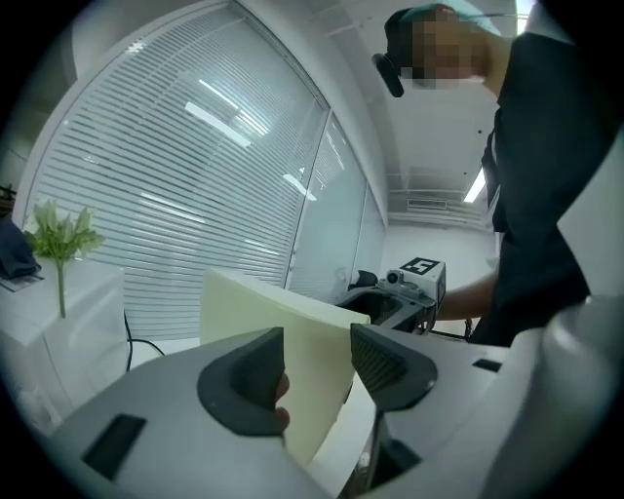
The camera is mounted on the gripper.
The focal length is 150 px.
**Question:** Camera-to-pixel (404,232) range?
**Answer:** Around 311.6 centimetres.

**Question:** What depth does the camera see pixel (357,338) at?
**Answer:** Around 8.4 centimetres.

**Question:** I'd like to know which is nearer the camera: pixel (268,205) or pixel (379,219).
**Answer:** Pixel (268,205).

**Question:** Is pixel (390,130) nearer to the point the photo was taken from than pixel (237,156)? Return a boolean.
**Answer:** False

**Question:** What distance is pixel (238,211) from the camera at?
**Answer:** Around 56.0 centimetres.

